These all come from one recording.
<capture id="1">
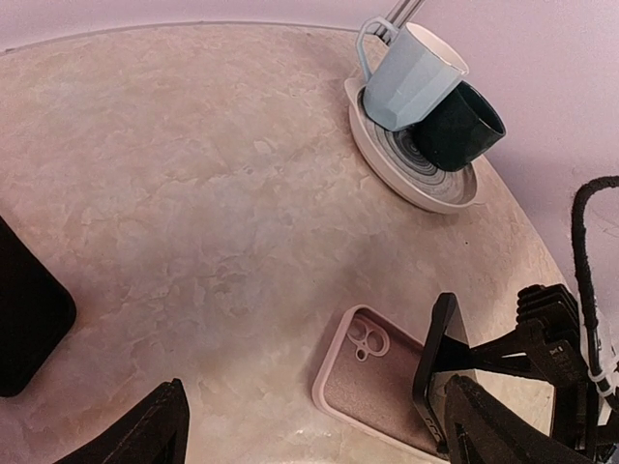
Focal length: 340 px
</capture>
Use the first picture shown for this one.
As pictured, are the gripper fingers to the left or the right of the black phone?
left

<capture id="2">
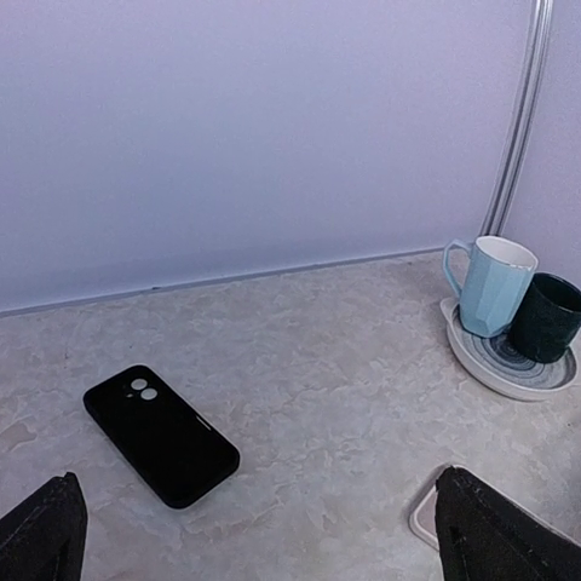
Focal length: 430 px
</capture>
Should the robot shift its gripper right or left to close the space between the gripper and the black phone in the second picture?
left

